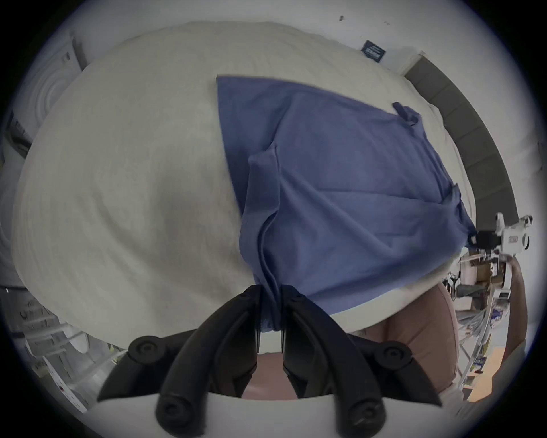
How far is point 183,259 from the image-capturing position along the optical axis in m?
0.125

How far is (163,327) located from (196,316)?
0.039 meters

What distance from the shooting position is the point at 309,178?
0.163 m

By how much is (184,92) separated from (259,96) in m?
0.113

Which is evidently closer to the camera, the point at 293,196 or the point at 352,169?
the point at 293,196

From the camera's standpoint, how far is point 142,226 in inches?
4.76

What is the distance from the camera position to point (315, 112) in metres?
0.185

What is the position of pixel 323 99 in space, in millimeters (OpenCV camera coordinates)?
(76, -183, 195)

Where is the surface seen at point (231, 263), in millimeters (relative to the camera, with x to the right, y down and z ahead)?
(-37, 38, 135)

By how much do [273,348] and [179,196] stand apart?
178mm

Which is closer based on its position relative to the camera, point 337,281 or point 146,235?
point 146,235

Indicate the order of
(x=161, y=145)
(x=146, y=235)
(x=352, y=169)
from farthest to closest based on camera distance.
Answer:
(x=352, y=169)
(x=161, y=145)
(x=146, y=235)

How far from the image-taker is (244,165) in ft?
0.504

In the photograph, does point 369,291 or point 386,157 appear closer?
point 369,291

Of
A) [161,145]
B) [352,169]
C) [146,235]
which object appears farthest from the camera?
[352,169]

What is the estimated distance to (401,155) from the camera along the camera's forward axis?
20.2cm

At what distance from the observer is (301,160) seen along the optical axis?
6.49 inches

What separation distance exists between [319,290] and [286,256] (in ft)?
0.160

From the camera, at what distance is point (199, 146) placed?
152 mm

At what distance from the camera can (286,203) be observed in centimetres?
14.7

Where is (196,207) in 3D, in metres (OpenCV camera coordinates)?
(-0.071, -0.011, 0.138)

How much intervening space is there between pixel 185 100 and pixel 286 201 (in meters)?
0.198

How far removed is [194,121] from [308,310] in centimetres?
21.6
